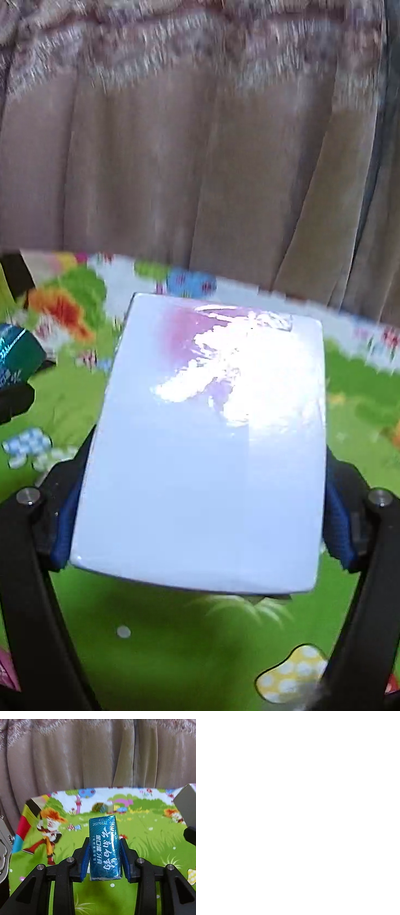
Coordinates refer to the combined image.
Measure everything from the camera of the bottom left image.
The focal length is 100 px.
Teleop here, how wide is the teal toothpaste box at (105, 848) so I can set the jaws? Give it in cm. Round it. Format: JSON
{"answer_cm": 3}
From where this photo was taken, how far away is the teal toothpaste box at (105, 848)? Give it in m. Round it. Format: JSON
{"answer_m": 0.10}
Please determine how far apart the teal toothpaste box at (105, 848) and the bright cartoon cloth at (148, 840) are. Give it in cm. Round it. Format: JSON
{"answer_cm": 27}
